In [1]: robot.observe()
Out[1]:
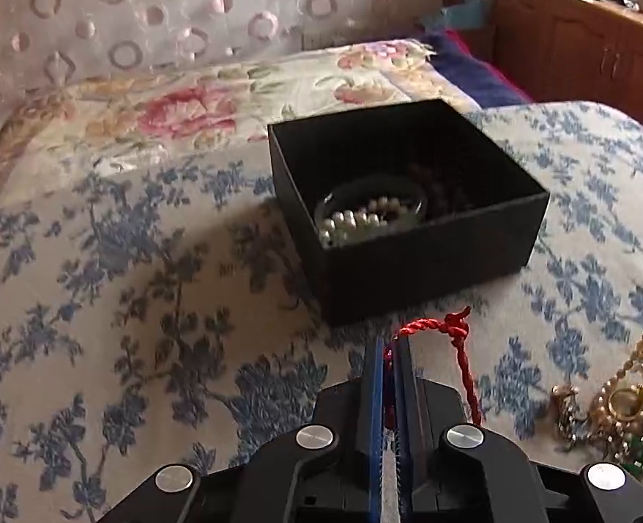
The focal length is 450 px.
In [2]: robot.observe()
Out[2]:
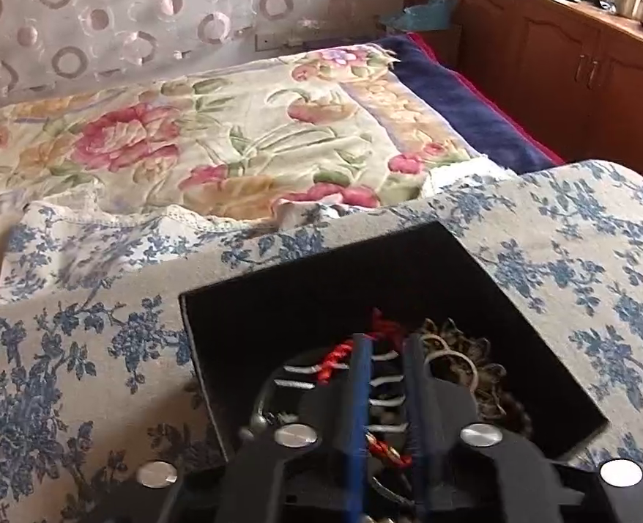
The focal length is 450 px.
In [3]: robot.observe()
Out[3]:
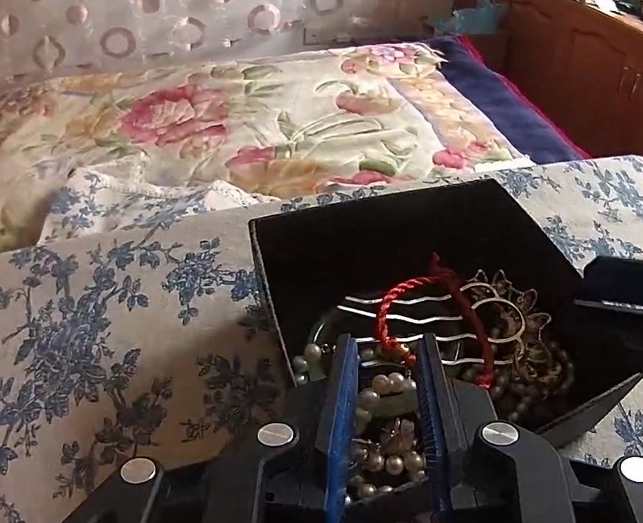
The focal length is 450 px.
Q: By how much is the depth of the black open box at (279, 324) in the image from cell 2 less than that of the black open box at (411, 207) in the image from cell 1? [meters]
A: 0.070 metres
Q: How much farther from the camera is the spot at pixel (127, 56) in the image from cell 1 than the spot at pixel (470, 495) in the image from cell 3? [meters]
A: 1.713 metres
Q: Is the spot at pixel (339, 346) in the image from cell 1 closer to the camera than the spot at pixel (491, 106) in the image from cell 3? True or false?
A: True
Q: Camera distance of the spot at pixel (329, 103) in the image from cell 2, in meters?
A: 1.047 metres
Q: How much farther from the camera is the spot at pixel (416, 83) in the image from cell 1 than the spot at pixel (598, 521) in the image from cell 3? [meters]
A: 1.107 metres
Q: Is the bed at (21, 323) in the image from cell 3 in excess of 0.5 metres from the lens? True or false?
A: False
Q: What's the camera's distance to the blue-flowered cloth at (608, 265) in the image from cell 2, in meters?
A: 0.269 metres
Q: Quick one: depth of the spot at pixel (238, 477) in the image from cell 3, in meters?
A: 0.069 metres
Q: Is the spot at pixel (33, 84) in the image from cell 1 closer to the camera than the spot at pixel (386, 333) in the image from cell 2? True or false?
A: False
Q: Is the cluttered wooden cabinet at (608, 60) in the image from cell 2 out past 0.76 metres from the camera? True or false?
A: True
